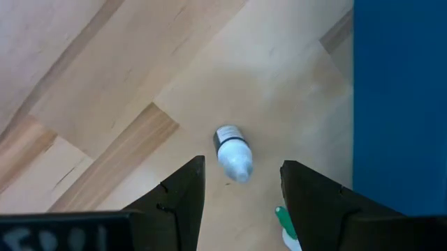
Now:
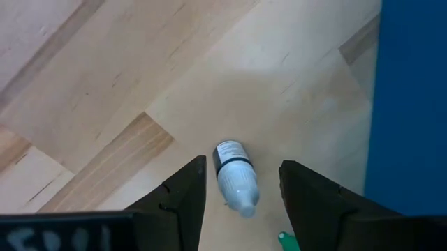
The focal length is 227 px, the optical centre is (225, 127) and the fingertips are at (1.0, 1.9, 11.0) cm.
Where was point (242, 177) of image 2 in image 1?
[238, 152]
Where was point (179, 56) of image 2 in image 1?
[180, 52]
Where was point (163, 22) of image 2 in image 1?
[167, 24]
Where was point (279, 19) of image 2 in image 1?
[264, 18]
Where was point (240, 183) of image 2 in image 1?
[236, 157]
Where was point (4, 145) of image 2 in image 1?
[35, 136]
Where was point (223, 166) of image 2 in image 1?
[221, 145]
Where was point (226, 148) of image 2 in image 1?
[224, 131]
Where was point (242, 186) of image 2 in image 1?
[238, 159]
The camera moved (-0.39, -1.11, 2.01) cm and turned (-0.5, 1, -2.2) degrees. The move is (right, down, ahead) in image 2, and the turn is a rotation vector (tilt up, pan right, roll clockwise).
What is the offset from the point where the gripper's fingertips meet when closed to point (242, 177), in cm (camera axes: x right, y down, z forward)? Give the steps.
In image 1: (238, 152)
Lens distortion: small
With the camera's turn undone = (238, 152) rotated by (0.5, -1, 2.2) degrees = (233, 150)
Parallax in y = 150 − 177 = -27 px
Pixels from centre = 150 − 127 = 23 px
Depth = (focal length × move down − pixels from centre × move ahead) / parallax = (227 × (-1.11) − 23 × 2.01) / (-27) = (-251.97 − 46.23) / (-27) = -298.2 / (-27) = 11.0 cm
Right of the camera = (x − centre x) × depth / focal length = (242 − 225) × 11.0 / 227 = 0.8 cm
Down from the camera = (y − centre y) × depth / focal length = (177 − 127) × 11.0 / 227 = 2.4 cm
From the fingertips = (right, down, depth) − fingertips = (0.8, 2.4, 11.0) − (1.0, 1.9, 11.0) = (-0.2, 0.5, 0.0) cm
Between the fingers? yes
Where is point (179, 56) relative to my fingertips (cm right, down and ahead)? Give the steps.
In image 1: (180, 52)
Lens distortion: small
With the camera's turn undone = (180, 52) rotated by (0.5, -1, 2.2) degrees = (179, 48)
Parallax in y = 48 − 56 = -8 px, too small to triangulate
Depth ≈ 12.5 cm
Right of the camera = (x − centre x) × depth / focal length = (179 − 225) × 12.5 / 227 = -2.5 cm
Down from the camera = (y − centre y) × depth / focal length = (56 − 127) × 12.5 / 227 = -3.9 cm
From the fingertips = (right, down, depth) − fingertips = (-2.5, -3.9, 12.5) − (1.0, 1.9, 11.0) = (-3.5, -5.8, 1.5) cm
Between the fingers? no
